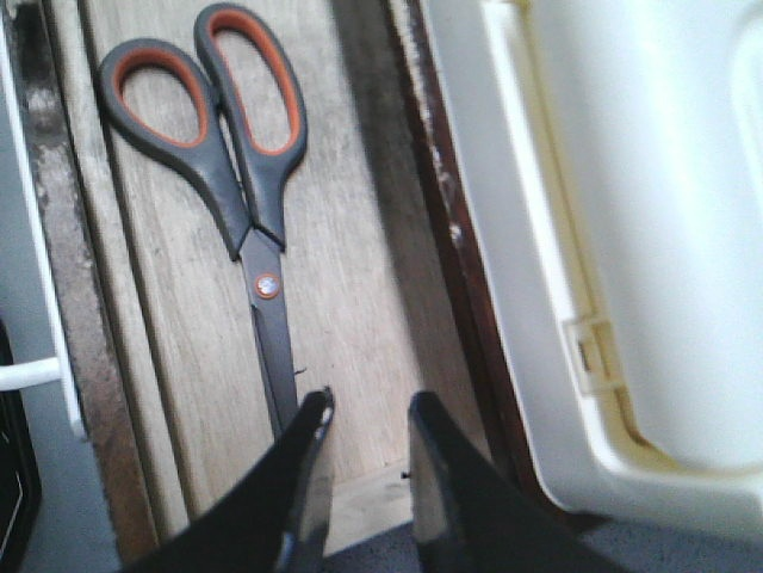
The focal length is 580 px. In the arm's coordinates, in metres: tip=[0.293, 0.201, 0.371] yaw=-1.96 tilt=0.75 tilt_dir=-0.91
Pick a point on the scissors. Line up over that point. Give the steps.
Scissors: at (250, 226)
Spot straight below the gripper: (389, 432)
Error right in the image ≈ -0.004 m
Error up in the image ≈ 0.086 m
Image right, in the arm's axes = (cos(yaw), sin(yaw)) = (cos(-1.96), sin(-1.96)) = (-0.379, -0.925)
Image up, in the arm's axes = (-sin(yaw), cos(yaw)) = (0.925, -0.379)
Move = error right × image right + error up × image up = -0.004 × (-0.379, -0.925) + 0.086 × (0.925, -0.379) = (0.081, -0.029) m
Goal = tip + move = (0.293, 0.201) + (0.081, -0.029) = (0.374, 0.172) m
Distance to move = √(0.081² + (-0.029)²) = 0.086 m
Lined up before the move (within 0.02 m)? 0.086 ≥ 0.02, so no
